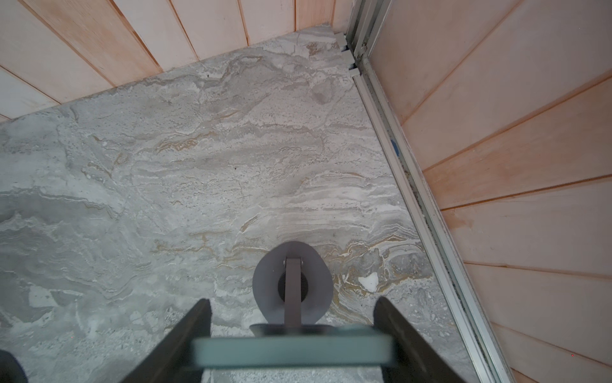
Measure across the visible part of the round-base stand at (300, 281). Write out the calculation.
Actual span ≈ 8.7 cm
Endpoints: (252, 288), (332, 278)
Apparent span = √((332 − 252)² + (288 − 278)²) = 81 px
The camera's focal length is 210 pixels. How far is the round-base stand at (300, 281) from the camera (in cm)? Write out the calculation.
Distance from the camera = focal length × actual span ÷ apparent span = 210 × 8.7 ÷ 81 = 22.6 cm
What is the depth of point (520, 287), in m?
0.221
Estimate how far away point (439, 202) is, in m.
0.294
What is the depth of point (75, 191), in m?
0.256
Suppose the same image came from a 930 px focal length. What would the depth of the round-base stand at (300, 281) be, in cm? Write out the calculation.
Distance from the camera = focal length × actual span ÷ apparent span = 930 × 8.7 ÷ 81 = 99.9 cm
